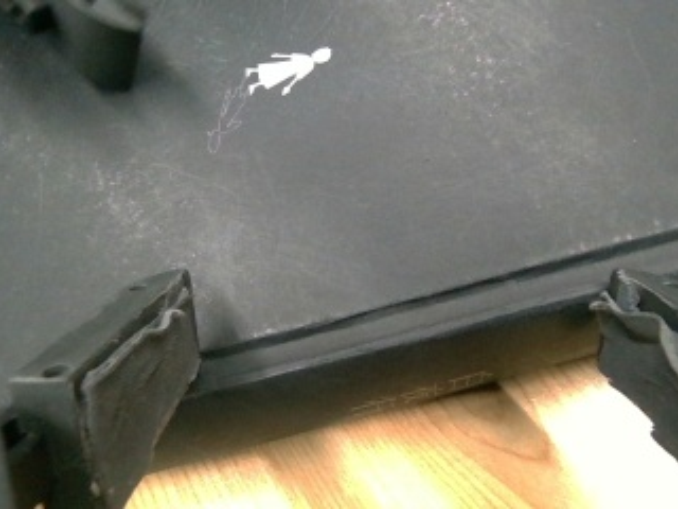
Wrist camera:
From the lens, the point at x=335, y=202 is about 4 inches away.
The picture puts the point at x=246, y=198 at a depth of 4 inches.
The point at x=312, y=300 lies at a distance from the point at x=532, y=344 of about 2 inches.
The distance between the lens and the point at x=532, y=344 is 4 inches.
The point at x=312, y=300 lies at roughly 4 inches from the camera.
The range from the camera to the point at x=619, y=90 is 4 inches.
